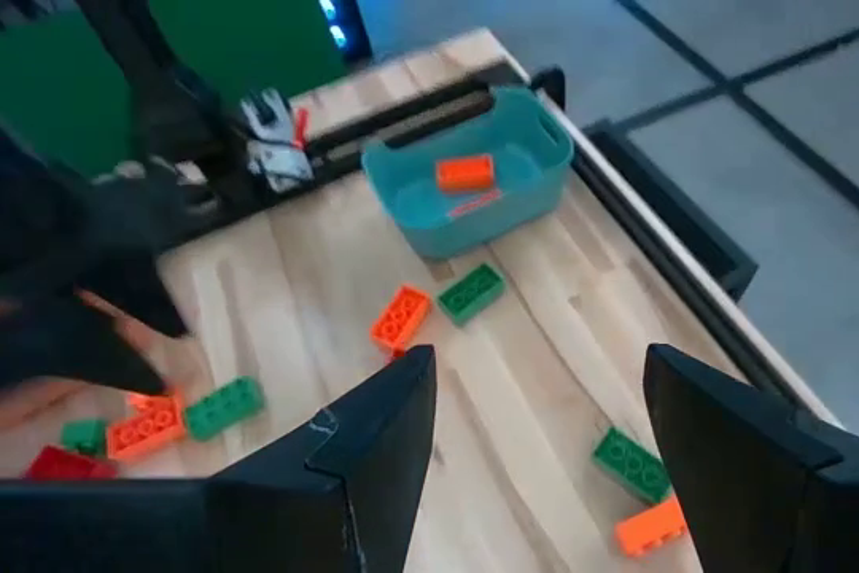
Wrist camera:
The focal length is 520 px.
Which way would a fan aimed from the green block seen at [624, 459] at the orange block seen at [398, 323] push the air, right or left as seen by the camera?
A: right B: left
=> B
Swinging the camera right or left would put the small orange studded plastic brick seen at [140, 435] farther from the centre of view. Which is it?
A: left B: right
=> B
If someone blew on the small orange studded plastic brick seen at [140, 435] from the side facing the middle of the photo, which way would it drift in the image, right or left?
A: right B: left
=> B
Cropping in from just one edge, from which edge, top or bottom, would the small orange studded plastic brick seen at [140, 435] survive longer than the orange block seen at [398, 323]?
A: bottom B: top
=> B
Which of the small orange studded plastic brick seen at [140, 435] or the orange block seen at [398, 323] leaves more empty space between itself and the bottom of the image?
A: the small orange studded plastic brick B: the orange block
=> B
